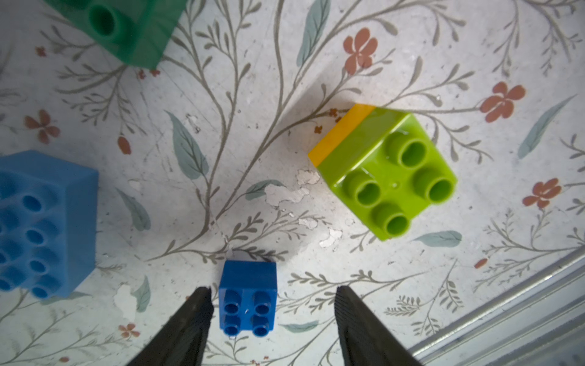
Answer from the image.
Tell me how wide the dark-blue square brick is. Use m. Number only.
0.030

Distance from camera: which is greater, the dark-blue square brick or the metal rail?
metal rail

